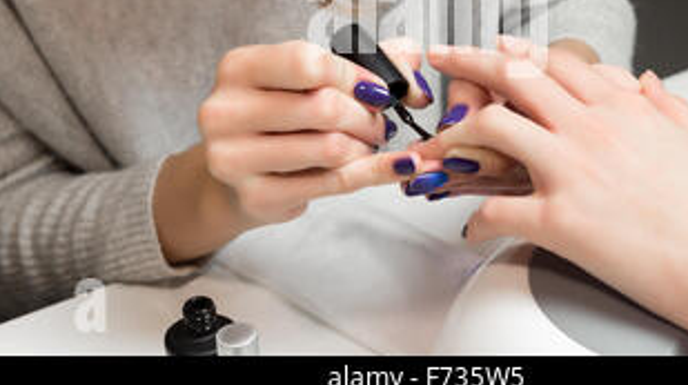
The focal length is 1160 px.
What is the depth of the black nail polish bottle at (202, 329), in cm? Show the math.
Endpoints: (171, 324), (231, 324)
Actual size: about 2.8 cm
Apparent size = 231 - 171 = 60 px
Depth = focal length * actual size / apparent size = 1160 * 2.8 / 60 = 54.1 cm
